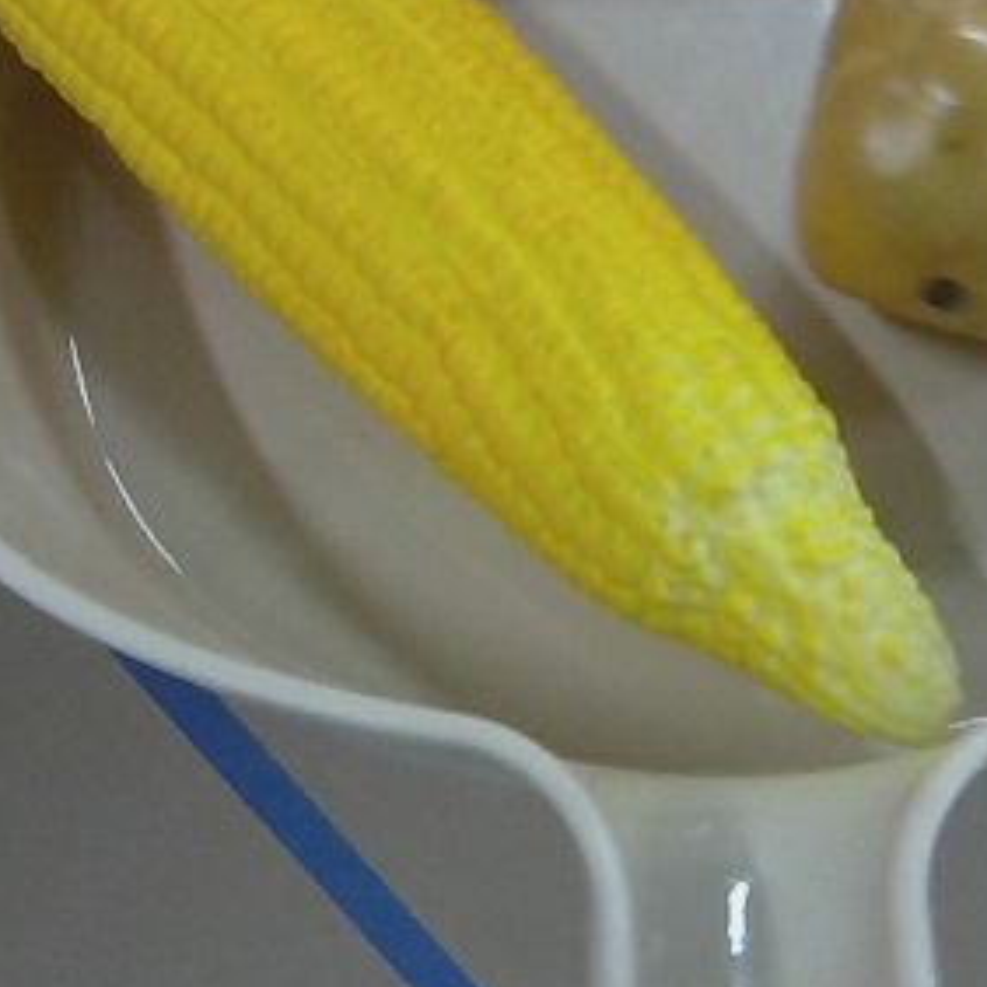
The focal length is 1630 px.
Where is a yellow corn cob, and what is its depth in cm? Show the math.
Position in the image: (341, 117)
Endpoints: (302, 331), (554, 78)
Apparent size = √((554 - 302)² + (331 - 78)²) = 357 px
Real size ≈ 4.0 cm
Depth = focal length × real size / apparent size = 1630 × 4.0 / 357 = 18.3 cm
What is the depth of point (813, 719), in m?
0.179
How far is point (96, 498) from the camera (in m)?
0.195
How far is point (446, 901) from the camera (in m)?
0.345
